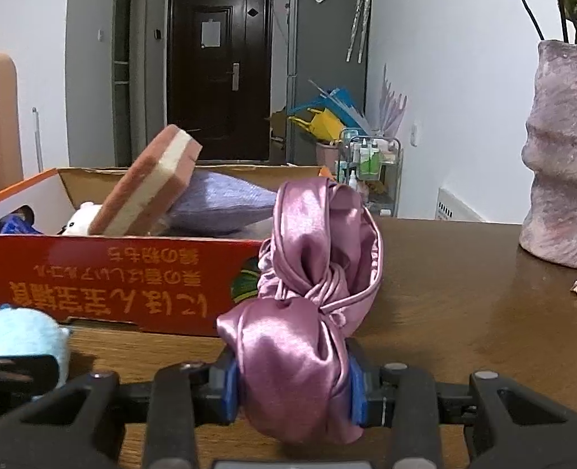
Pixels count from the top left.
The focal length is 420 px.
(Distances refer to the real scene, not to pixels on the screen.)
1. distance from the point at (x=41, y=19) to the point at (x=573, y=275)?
2.99 m
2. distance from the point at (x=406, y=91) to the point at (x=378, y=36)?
0.80 m
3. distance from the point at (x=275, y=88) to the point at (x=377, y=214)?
2.98 m
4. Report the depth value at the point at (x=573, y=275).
0.36 m
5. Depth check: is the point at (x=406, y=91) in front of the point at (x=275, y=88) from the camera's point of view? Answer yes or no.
Yes
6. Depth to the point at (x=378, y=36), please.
2.38 m
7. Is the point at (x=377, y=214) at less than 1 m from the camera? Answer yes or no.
No
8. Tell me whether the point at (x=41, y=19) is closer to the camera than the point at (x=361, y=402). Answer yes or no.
No
